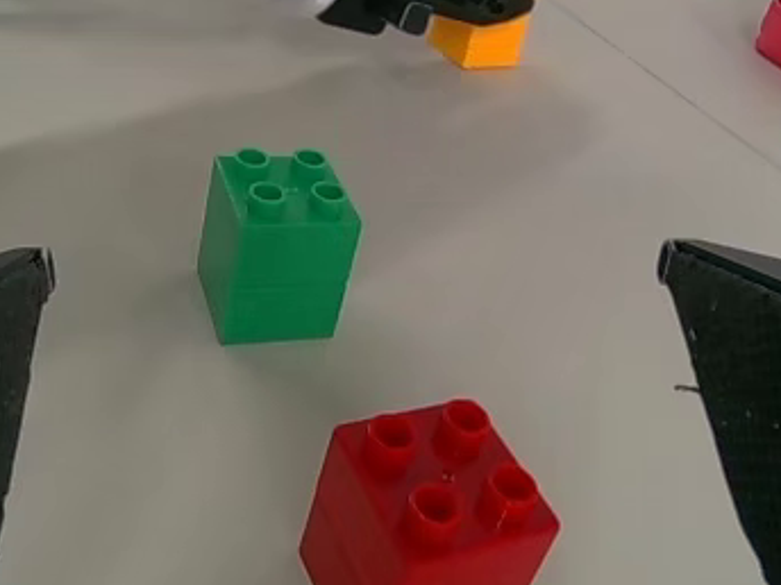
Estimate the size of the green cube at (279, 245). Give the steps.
True size ~ 4.7 cm
Edge pixels: (279, 157), (279, 338)
Size in pixels = 338 - 157 = 181 px
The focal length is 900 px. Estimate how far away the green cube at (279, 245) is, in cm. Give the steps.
Distance = focal length * true size / size in pixels = 900 * 4.7 / 181 = 23.4 cm
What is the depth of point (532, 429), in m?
0.226
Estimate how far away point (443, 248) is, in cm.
28.4
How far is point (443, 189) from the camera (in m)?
0.314
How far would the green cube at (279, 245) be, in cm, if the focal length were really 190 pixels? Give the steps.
Distance = focal length * true size / size in pixels = 190 * 4.7 / 181 = 4.9 cm
